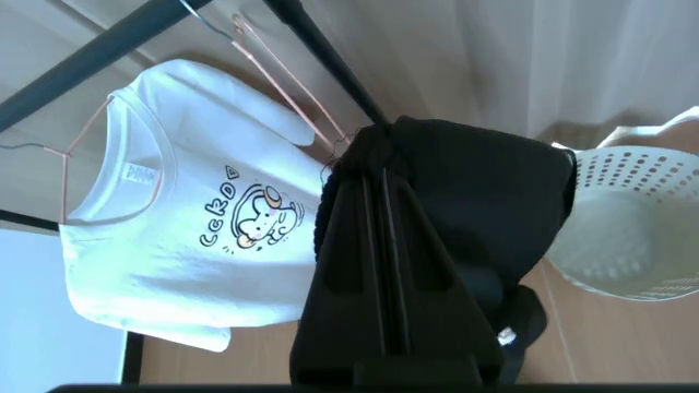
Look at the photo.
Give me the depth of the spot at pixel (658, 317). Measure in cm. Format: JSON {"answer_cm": 103.2}
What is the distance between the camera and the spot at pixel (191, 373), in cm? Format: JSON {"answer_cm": 171.0}
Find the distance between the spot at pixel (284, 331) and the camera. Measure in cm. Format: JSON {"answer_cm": 155.6}
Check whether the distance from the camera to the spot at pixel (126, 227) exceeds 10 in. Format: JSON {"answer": true}
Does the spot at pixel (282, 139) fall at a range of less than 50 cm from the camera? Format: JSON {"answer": false}
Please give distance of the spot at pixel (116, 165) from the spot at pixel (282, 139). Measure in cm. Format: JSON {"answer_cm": 33.7}
